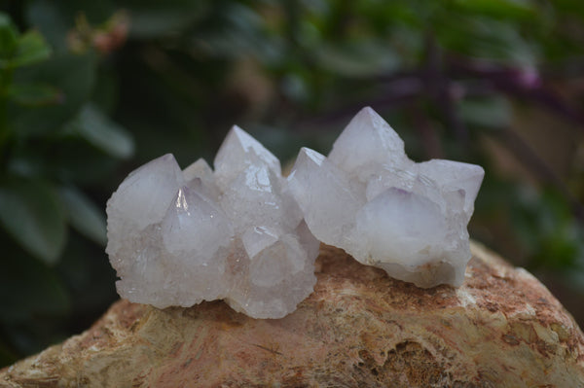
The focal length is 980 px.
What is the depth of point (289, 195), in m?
0.294
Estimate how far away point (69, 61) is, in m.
0.389
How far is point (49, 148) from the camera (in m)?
0.404
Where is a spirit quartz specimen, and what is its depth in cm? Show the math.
Position in the image: (211, 233)
Edge pixels: (108, 220), (316, 245)
Size in pixels = √((316 - 108)² + (245 - 220)²) = 209 px
True size ≈ 6.0 cm
Distance from the camera = focal length × true size / size in pixels = 980 × 6.0 / 209 = 28.1 cm
